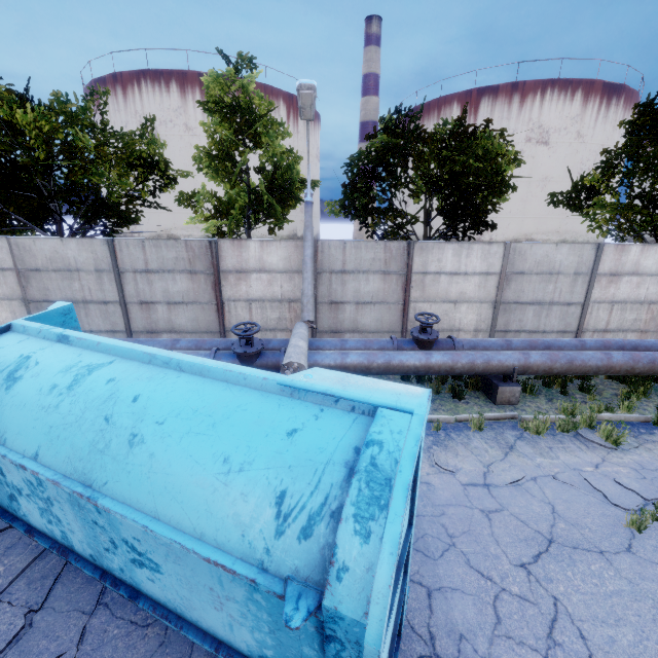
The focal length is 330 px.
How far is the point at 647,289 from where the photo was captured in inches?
413

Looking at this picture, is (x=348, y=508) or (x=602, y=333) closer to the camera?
(x=348, y=508)

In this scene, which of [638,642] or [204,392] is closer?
[204,392]

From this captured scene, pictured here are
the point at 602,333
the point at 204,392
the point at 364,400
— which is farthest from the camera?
the point at 602,333

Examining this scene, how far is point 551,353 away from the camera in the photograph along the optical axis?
26.1 ft

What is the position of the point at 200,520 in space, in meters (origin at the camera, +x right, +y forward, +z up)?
(-0.93, 2.40, -1.40)

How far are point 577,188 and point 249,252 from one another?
1451 centimetres

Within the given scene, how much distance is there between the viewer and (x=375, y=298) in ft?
33.8

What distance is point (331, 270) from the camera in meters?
10.0

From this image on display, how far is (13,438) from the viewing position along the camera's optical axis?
3.30 m

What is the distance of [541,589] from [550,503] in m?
1.62

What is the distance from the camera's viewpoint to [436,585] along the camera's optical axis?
402 centimetres

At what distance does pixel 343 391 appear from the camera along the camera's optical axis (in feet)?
9.19

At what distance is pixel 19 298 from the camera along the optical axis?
9969 mm

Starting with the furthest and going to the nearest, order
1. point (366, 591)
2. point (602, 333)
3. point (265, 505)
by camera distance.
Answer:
point (602, 333) → point (265, 505) → point (366, 591)

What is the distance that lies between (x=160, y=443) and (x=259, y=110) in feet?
50.6

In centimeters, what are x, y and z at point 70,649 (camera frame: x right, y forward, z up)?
(-263, 335, -326)

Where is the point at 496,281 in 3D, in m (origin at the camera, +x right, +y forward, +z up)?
(5.19, 10.23, 1.49)

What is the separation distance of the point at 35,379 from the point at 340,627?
153 inches

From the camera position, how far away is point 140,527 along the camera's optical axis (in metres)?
2.51

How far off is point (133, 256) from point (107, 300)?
168cm

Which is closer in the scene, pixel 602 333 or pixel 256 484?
pixel 256 484

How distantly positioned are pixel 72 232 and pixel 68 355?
11.6 metres
